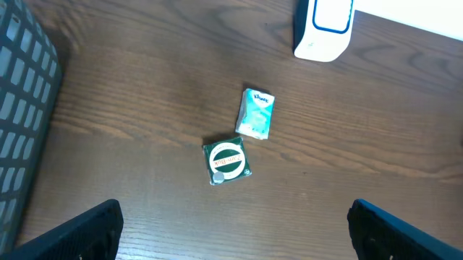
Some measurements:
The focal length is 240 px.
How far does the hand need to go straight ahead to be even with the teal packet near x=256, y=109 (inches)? 11.3 in more.
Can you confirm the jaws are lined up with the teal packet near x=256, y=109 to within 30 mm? nope
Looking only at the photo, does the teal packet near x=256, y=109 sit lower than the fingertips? Nope.
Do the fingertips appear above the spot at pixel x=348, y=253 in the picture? Yep.
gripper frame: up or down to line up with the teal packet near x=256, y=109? The gripper should go down.
